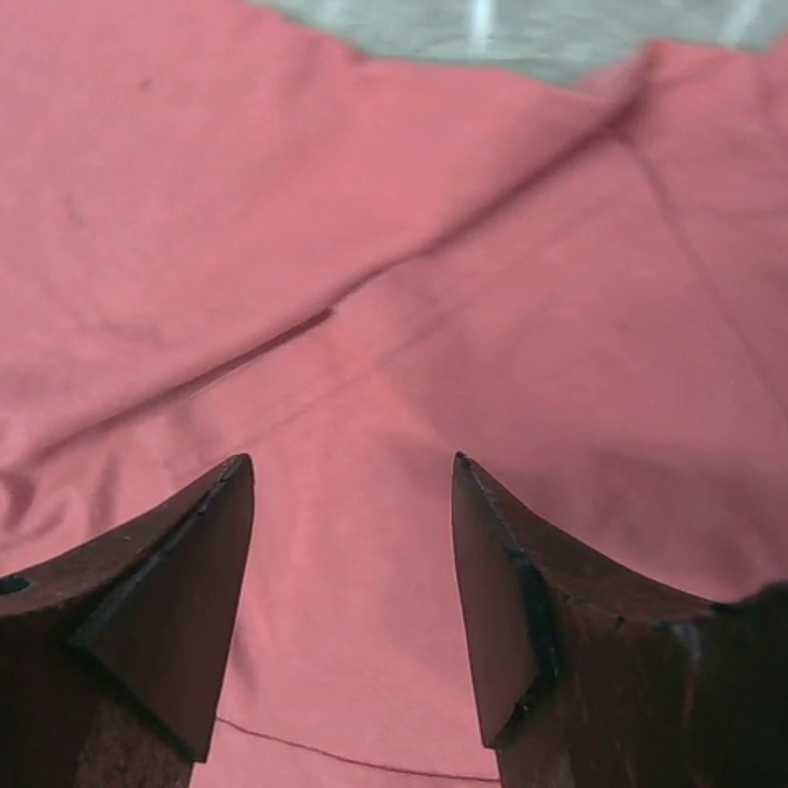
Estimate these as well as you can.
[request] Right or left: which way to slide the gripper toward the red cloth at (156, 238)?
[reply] left
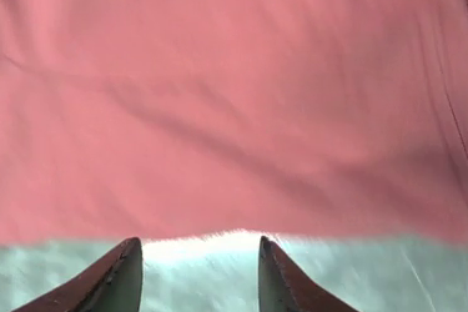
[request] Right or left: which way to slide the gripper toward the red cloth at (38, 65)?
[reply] left
